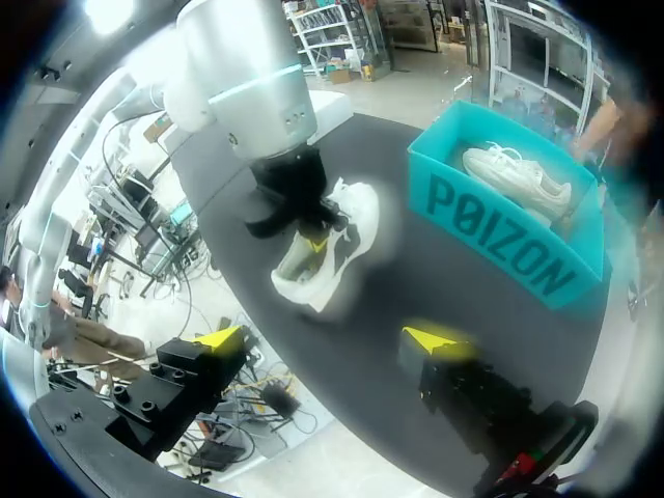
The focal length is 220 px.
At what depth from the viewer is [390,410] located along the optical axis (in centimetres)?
28.1

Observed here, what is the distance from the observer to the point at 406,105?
6.498 ft

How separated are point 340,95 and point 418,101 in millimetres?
2126

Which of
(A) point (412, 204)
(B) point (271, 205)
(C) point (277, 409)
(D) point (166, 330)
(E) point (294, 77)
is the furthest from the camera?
(D) point (166, 330)

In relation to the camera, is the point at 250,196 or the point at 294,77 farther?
the point at 250,196

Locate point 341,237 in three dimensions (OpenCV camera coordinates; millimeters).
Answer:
(28, -25, 367)

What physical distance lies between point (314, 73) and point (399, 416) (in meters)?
4.99

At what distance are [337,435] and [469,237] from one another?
100.7 centimetres

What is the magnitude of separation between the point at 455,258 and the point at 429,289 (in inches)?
3.30

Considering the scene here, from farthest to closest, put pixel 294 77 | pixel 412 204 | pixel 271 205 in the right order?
pixel 412 204 > pixel 271 205 > pixel 294 77

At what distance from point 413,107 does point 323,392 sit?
266.3 cm

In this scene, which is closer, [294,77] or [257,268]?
[294,77]

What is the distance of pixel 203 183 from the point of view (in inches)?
31.86

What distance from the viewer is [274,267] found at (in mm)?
483

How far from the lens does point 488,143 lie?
388mm

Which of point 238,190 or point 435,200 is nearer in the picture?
point 435,200

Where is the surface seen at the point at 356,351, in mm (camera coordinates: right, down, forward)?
(54, 172, 349)

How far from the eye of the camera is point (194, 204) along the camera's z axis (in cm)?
74.9

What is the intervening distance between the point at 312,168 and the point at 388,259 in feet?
0.80

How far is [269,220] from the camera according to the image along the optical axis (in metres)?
0.23

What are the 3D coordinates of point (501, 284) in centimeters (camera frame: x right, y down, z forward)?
(33.1, 6.2, 30.7)

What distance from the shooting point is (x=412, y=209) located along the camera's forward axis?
0.43 m

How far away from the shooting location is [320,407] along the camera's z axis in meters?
0.86
